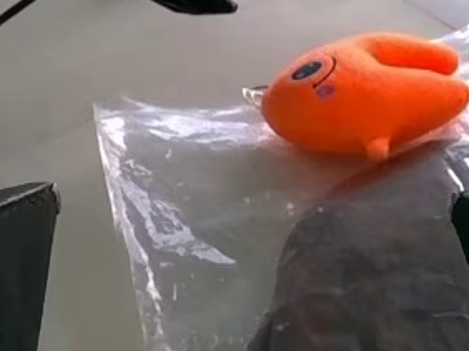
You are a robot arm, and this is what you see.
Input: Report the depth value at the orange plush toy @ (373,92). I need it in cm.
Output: 30.0 centimeters.
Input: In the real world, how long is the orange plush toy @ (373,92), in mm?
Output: 101 millimeters.
